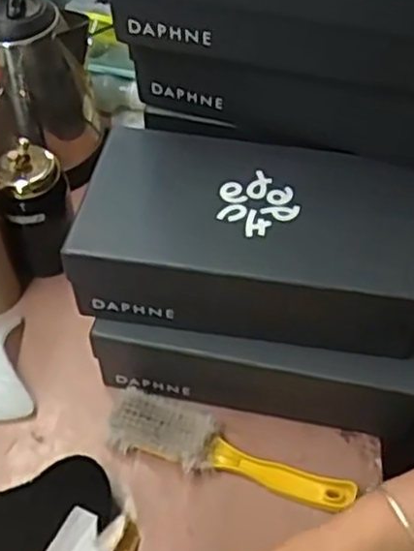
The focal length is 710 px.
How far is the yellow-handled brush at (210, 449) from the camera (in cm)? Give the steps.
Edge pixels: (110, 415), (358, 487)
True span parallel to the image plane ≈ 23.3 cm
Span in pixels = √((358 − 110)² + (487 − 415)²) = 258 px
Depth = focal length × true span ÷ span in pixels = 710 × 23.3 ÷ 258 = 64.1 cm
